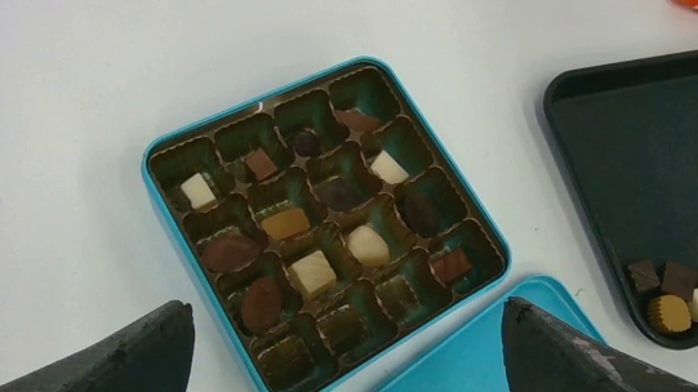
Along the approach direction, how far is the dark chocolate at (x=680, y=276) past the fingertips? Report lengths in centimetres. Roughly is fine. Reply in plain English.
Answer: The remaining forward travel before the fingers are even with the dark chocolate at (x=680, y=276) is 17 cm.
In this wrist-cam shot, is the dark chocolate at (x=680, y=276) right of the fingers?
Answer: Yep
